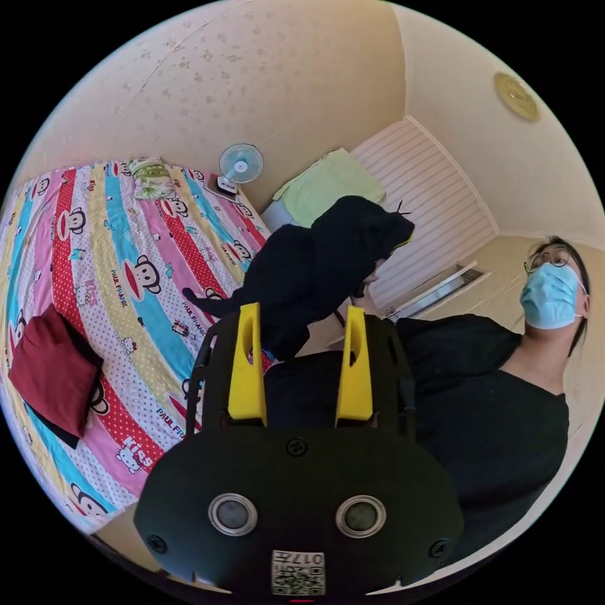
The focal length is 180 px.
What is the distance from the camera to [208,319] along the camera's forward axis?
2.727ft

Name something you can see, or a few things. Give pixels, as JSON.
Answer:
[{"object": "sweater", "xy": [315, 268]}]
